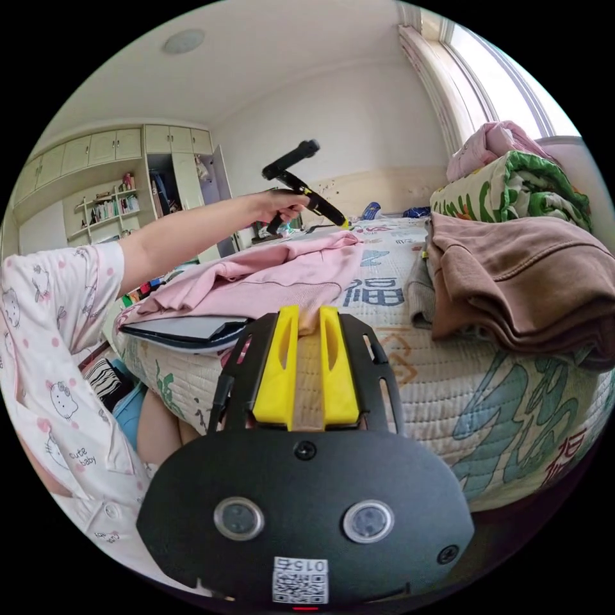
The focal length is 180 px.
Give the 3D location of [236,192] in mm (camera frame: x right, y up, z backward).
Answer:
(-1369, 2274, -2827)

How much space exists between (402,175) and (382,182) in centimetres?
31.1

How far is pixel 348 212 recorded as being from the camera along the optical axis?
2.335m

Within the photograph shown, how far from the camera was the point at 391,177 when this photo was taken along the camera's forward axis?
1.950 m

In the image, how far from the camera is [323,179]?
2.312m

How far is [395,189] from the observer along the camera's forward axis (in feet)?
6.521

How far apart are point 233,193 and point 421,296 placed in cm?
382.8

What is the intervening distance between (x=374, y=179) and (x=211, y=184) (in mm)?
3155

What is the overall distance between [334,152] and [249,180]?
1550mm

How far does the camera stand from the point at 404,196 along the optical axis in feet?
6.488

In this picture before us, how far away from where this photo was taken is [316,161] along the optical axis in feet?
7.279

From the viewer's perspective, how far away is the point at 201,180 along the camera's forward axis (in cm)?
267.6

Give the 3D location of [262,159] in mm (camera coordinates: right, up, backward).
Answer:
(-790, 2612, -2388)

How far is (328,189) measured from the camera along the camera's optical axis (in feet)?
7.695

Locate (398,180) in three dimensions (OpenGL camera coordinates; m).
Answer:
(1.242, 1.819, -1.927)

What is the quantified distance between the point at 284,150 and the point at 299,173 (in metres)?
0.472

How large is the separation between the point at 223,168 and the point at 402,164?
10.309 ft

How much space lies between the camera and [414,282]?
0.217 metres
